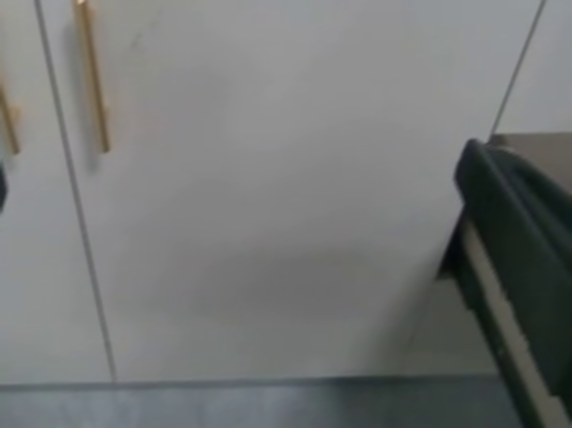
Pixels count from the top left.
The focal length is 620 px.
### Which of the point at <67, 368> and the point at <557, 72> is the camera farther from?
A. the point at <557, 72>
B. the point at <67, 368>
B

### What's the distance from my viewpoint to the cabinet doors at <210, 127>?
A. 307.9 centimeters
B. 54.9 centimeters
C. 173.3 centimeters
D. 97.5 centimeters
B

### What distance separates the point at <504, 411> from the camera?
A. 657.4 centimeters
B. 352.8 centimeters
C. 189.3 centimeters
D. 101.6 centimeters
D

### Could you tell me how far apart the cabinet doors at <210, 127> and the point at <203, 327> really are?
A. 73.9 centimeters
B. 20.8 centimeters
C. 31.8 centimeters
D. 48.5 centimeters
C

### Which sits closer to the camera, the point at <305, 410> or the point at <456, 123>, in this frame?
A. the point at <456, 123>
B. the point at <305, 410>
A

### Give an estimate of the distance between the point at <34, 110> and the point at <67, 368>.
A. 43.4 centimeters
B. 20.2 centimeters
A

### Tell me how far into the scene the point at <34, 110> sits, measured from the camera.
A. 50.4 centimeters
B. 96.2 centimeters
A

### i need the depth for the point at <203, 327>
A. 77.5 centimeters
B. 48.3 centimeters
A

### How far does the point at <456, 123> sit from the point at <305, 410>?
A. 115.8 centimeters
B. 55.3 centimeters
B

